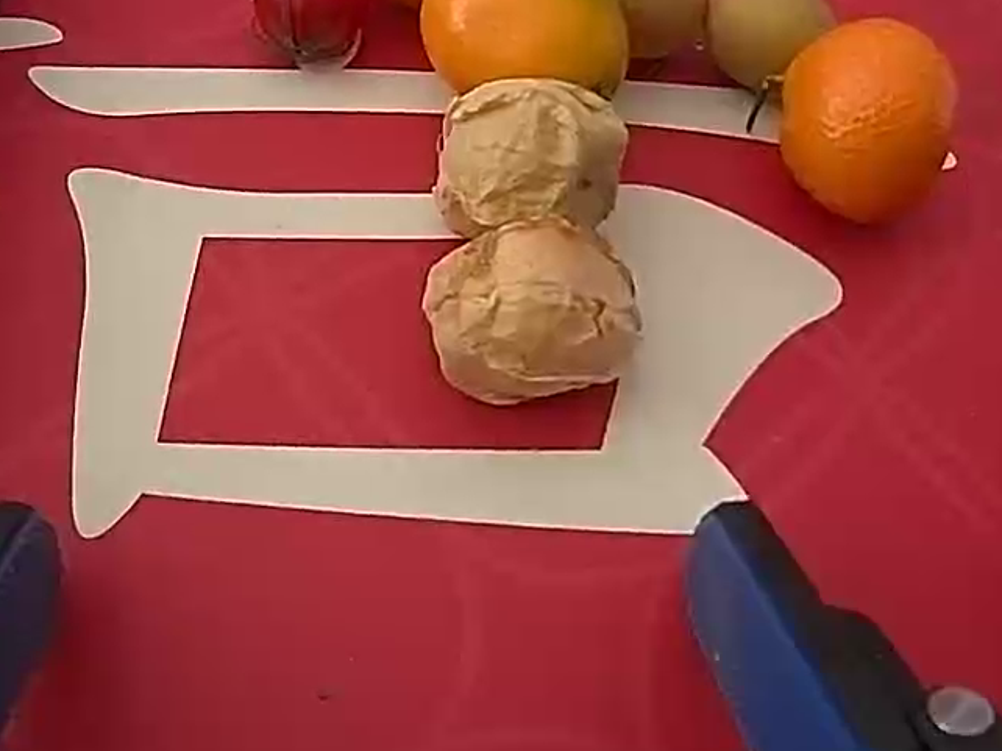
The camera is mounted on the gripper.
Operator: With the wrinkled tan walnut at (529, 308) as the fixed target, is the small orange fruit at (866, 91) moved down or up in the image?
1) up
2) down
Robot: 2)
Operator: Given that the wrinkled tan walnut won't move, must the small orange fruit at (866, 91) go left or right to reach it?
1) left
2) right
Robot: 1)
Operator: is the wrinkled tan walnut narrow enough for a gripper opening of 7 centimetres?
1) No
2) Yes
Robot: 2)
